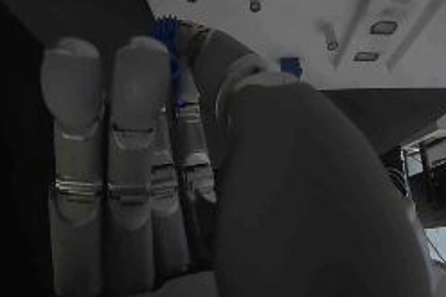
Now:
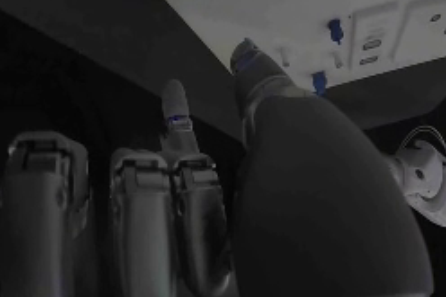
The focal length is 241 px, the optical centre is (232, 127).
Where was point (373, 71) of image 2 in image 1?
[356, 81]
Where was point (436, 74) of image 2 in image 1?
[412, 109]
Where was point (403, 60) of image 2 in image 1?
[399, 75]
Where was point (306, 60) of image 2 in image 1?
[282, 25]
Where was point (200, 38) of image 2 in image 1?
out of view
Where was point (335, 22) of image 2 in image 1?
out of view
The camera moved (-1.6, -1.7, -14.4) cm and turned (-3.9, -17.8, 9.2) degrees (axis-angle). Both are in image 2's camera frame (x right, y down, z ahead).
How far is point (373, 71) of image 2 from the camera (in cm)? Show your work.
In image 1: (356, 81)
Lens distortion: too large to triangulate
Depth by eye ≈ 34.2 cm
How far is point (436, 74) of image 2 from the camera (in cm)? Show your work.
In image 1: (412, 109)
Lens distortion: too large to triangulate
Depth by eye ≈ 37.7 cm
